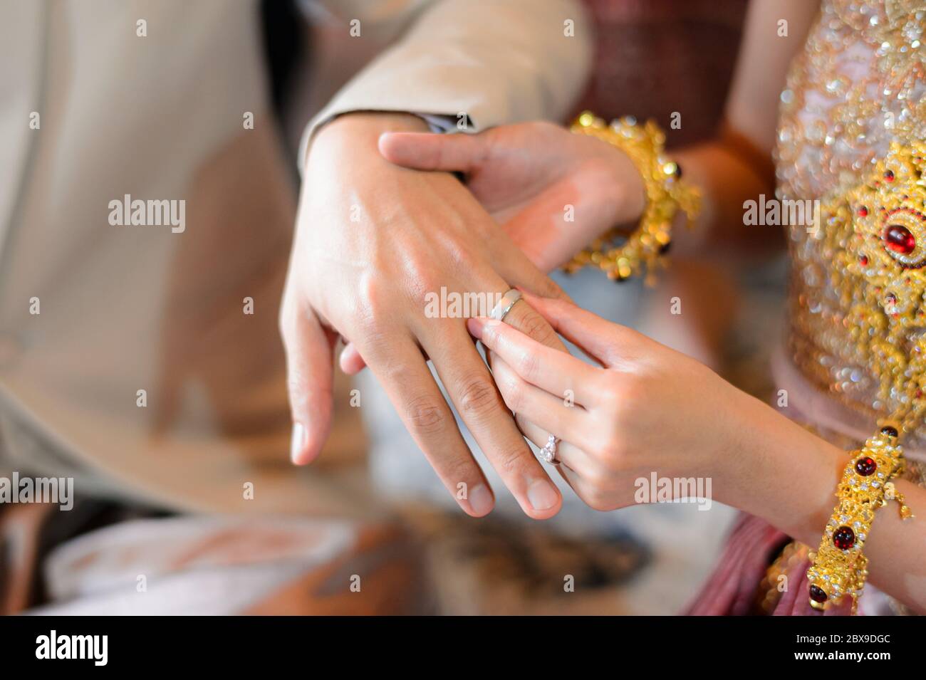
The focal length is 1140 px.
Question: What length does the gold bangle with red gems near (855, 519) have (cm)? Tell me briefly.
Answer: 7.2 cm or so.

